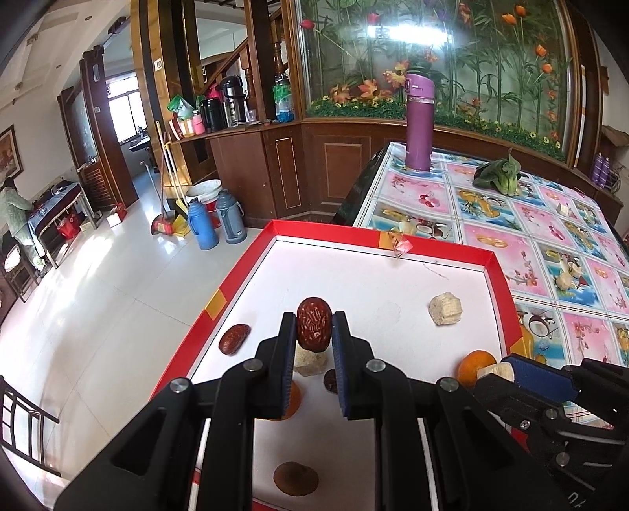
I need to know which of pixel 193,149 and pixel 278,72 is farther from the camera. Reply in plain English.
pixel 193,149
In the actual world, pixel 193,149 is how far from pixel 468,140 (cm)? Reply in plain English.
Straight line: 194.0 cm.
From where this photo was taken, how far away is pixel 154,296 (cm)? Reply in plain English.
Approximately 126.6 cm.
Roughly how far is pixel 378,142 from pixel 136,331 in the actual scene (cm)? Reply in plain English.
approx 172.5 cm
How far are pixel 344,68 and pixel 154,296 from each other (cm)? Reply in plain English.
roughly 176.6 cm
